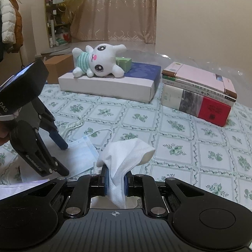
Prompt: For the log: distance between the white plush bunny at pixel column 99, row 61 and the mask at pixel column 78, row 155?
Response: approximately 12.3 inches

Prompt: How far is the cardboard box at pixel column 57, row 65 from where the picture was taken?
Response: approximately 21.7 inches

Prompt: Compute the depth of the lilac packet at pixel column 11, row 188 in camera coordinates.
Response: approximately 8.2 inches

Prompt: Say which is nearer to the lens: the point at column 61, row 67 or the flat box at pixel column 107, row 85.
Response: the flat box at pixel column 107, row 85

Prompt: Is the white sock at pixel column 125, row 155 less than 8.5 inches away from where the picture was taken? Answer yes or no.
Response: yes

